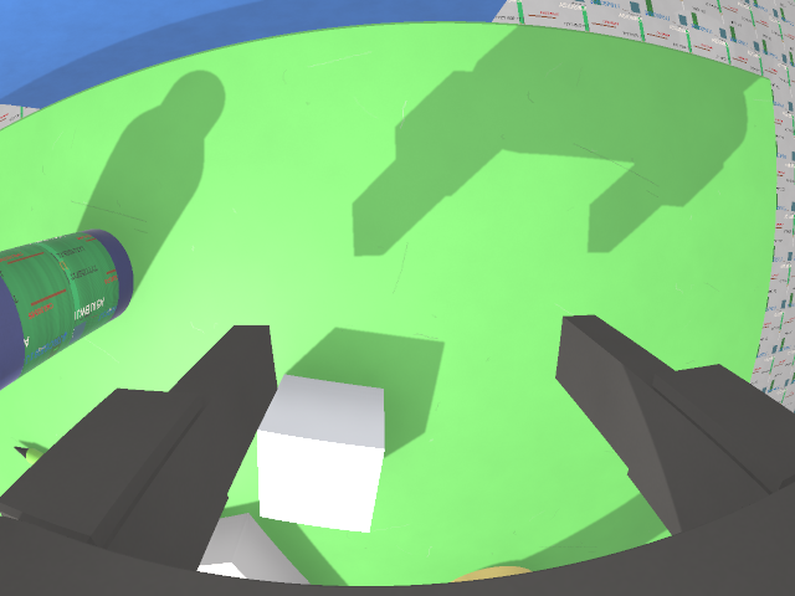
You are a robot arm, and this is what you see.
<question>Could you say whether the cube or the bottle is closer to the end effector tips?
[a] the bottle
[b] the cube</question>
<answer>[b]</answer>
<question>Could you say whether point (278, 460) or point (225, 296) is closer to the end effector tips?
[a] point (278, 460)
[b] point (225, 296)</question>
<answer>[a]</answer>
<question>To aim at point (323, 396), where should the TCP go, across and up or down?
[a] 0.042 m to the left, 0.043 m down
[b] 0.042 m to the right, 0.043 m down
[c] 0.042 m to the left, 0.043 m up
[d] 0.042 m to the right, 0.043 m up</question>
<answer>[a]</answer>
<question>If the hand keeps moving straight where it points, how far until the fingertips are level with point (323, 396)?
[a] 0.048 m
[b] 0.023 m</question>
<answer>[a]</answer>
